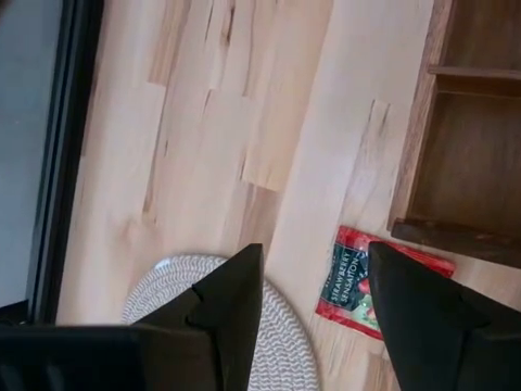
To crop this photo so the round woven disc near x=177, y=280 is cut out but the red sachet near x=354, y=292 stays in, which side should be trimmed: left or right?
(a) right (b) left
b
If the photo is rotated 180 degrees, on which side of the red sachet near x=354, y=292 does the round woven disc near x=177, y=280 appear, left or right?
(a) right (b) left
a
